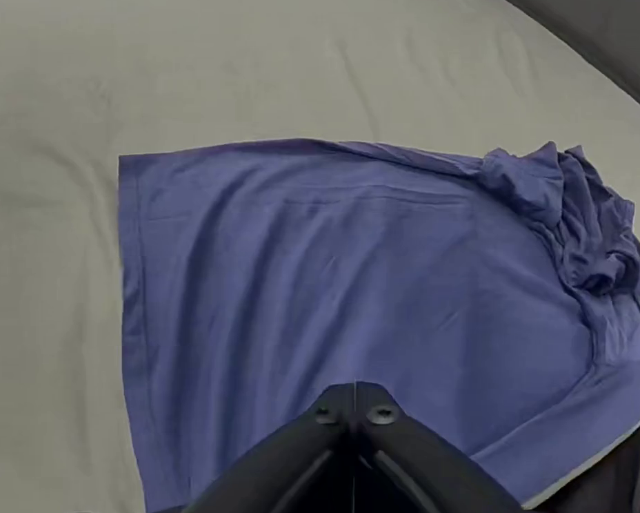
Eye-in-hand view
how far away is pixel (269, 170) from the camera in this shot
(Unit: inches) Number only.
14.0
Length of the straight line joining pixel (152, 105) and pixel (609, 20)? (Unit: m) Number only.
1.107
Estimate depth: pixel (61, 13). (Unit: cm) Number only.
51.4
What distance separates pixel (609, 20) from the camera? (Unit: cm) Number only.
72.0
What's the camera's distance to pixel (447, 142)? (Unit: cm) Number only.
43.5
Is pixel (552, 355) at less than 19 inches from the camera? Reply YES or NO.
YES
